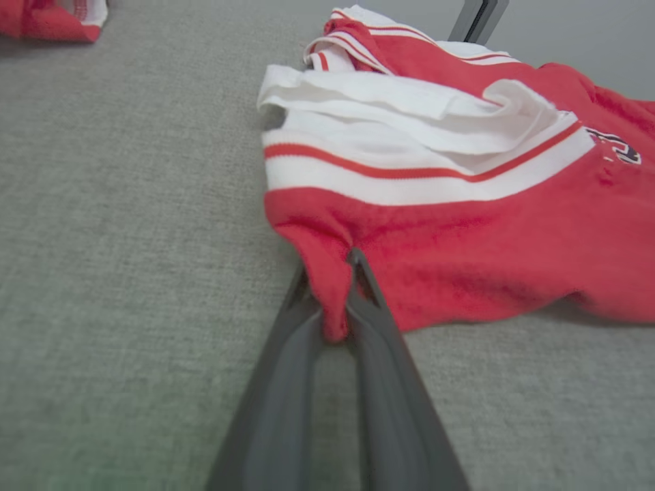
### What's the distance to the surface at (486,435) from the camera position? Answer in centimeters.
About 8.8 cm.

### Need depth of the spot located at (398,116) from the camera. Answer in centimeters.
About 12.9 cm.

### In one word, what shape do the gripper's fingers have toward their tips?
Tapered

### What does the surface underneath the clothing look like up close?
It is greyish with a fine, woven, fabric-like texture.

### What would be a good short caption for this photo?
Gripper pinching a red and white garment

